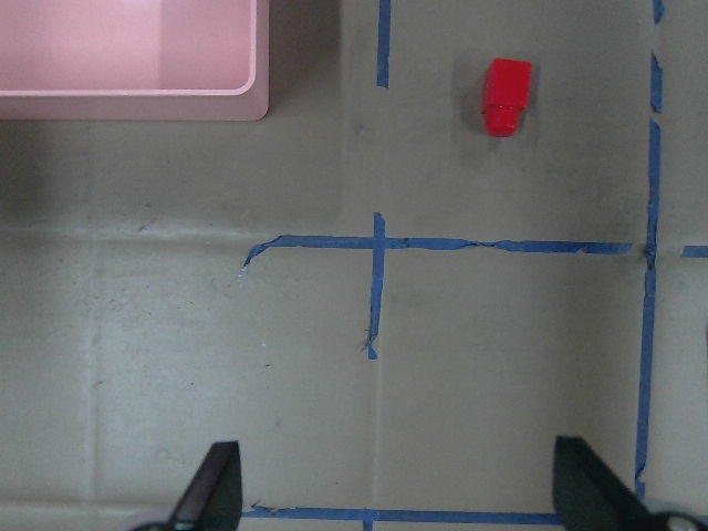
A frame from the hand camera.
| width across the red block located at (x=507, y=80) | 4 cm |
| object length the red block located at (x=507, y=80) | 6 cm |
